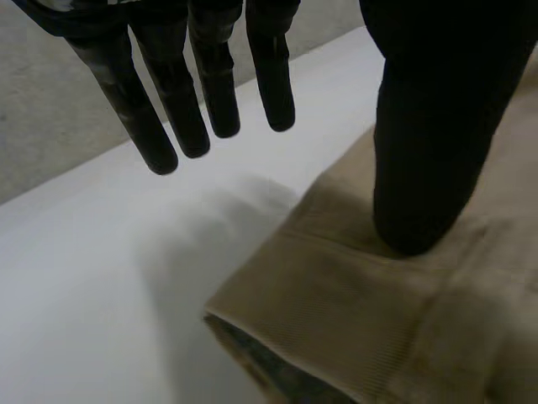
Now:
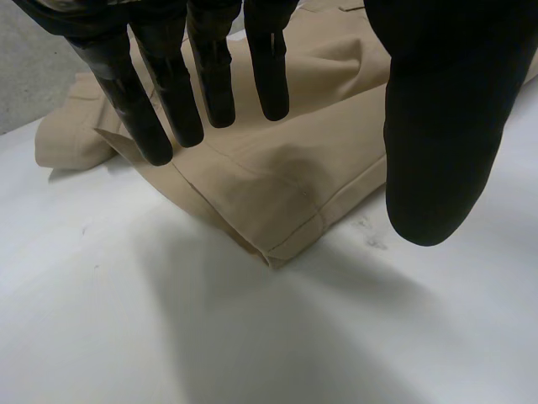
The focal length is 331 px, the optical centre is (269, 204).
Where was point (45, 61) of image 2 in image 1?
[87, 98]
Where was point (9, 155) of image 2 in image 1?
[42, 215]
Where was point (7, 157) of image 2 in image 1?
[38, 219]
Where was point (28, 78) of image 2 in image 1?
[66, 119]
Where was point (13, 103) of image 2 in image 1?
[48, 150]
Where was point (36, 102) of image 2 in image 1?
[74, 146]
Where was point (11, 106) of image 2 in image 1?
[45, 153]
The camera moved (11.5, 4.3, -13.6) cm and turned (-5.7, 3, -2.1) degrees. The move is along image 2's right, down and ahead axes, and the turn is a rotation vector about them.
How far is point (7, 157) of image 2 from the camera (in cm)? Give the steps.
Match in image 1: (38, 219)
Lens distortion: small
With the camera's turn undone = (38, 219) rotated by (5.7, -3, 2.1) degrees = (11, 177)
Shift in y = 177 − 157 = 20 px
Pixels from centre = 177 − 204 = -27 px
Depth = (focal length × move down − pixels from centre × move ahead) ÷ shift = (331 × 4.3 − (-27) × (-13.6)) ÷ 20 = (1423.3 − 367.2) ÷ 20 = 1056.1 ÷ 20 = 52.8 cm
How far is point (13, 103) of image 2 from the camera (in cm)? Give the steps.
Match in image 1: (48, 150)
Lens distortion: small
With the camera's turn undone = (48, 150) rotated by (5.7, -3, 2.1) degrees = (19, 104)
Shift in x = 19 − 13 = 6 px, too small to triangulate
Depth by eye ≈ 58.4 cm
